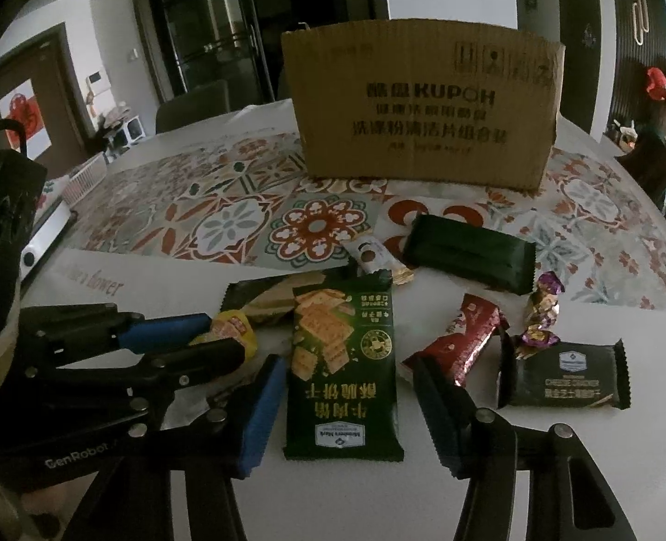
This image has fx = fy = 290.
From the green cracker pack at pixel (342,371), how far is the spot at (492,221)?
Answer: around 6.6 in
Camera-to-green cracker pack at pixel (342,371) range?
Answer: around 4.5 in
Tell me how far into the scene the spot at (385,218) sits, measured from the camera.
Answer: around 8.6 in
what is distance of the spot at (348,391) to the camera
Answer: around 4.3 in
